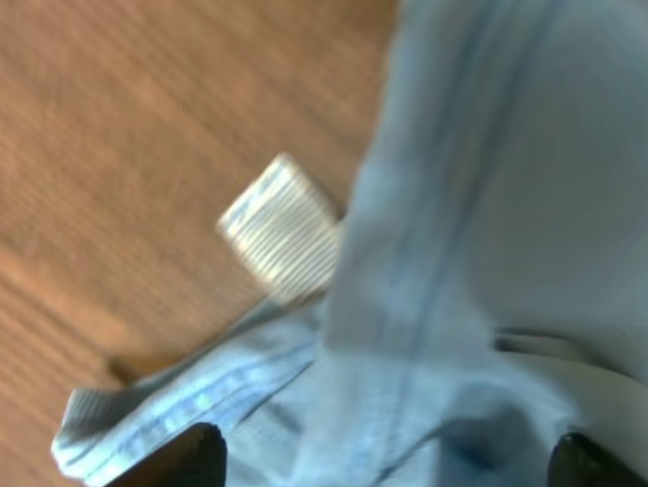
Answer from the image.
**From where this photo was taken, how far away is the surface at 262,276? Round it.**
That's 14 cm.

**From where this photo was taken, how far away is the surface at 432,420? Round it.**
That's 13 cm.

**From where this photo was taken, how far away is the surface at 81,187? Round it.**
That's 16 cm.

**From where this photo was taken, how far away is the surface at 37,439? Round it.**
That's 20 cm.

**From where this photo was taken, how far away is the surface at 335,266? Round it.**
That's 13 cm.

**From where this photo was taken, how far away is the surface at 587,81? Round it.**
That's 10 cm.

